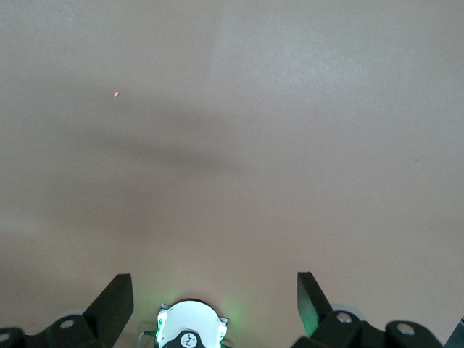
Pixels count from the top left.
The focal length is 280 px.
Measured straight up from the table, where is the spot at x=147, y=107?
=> 0 mm
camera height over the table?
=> 600 mm
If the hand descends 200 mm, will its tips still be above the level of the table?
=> Yep
